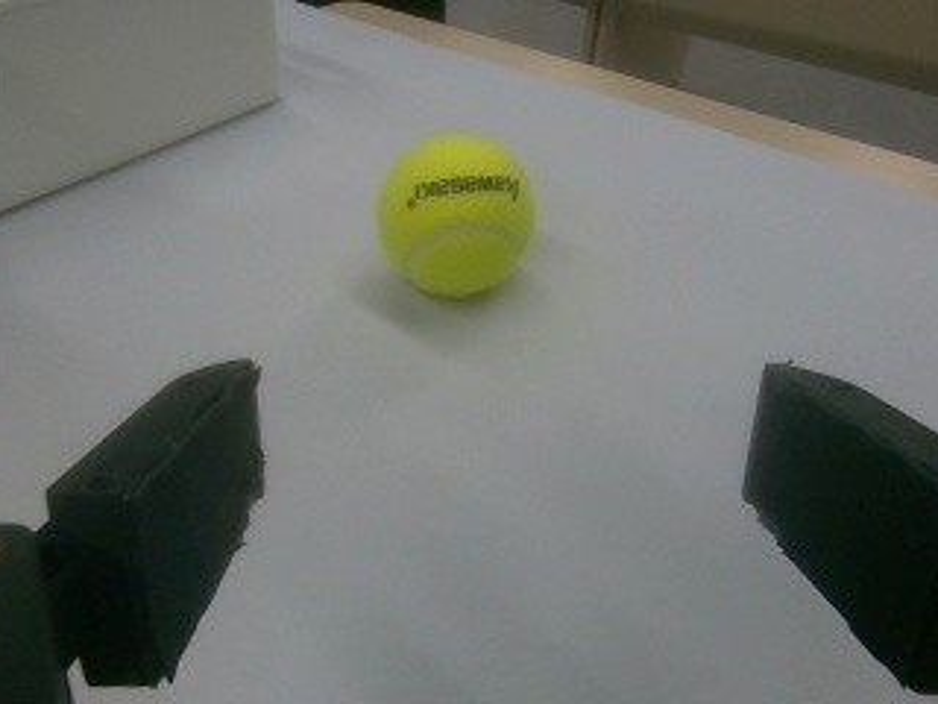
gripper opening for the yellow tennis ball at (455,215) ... 2.5 inches
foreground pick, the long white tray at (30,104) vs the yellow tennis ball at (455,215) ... the yellow tennis ball
